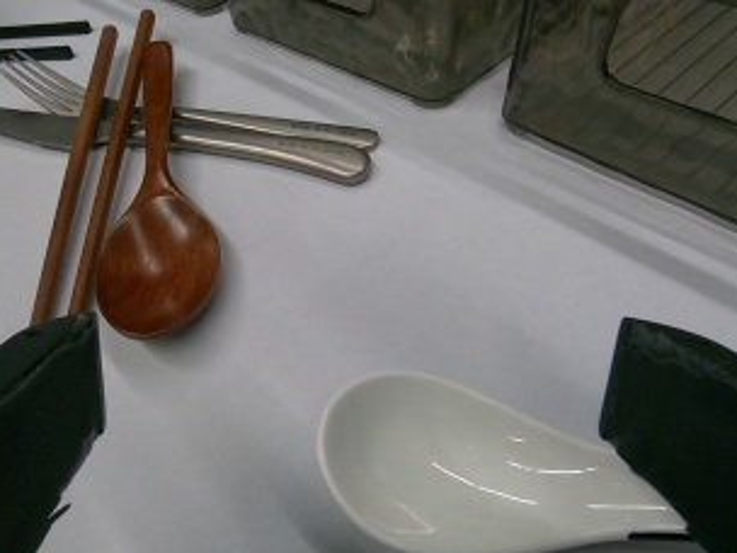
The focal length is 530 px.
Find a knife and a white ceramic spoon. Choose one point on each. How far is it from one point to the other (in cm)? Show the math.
Knife: at (328, 161), depth ~ 20.6 cm
White ceramic spoon: at (459, 481), depth ~ 12.2 cm
Gap across the image ~ 9.8 cm
Depth gap = 20.6 - 12.2 = 8.4 cm
Distance = sqrt(gap across the image**2 + depth gap**2) = sqrt(9.8**2 + 8.4**2) = 12.9 cm
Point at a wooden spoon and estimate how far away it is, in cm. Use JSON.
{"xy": [156, 275], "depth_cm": 16.8}
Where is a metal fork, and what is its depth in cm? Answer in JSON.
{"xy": [56, 93], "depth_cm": 28.1}
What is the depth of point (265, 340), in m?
0.16
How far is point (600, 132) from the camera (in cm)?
17.9
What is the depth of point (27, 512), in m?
0.07
